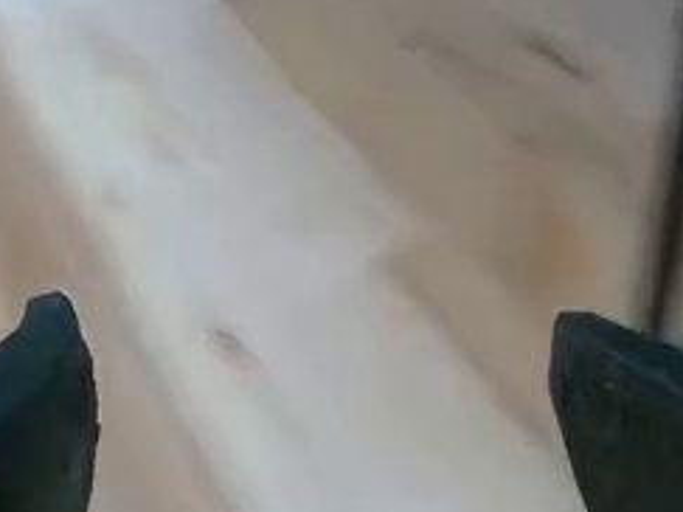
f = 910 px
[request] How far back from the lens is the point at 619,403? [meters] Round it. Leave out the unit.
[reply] 0.09
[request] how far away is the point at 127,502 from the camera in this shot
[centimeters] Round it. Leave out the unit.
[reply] 25
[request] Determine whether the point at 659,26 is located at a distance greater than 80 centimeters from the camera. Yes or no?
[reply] No
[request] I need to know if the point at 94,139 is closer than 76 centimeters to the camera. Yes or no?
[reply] Yes
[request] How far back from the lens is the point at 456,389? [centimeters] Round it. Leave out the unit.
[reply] 26
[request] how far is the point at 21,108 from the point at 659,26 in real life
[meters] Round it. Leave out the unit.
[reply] 0.25
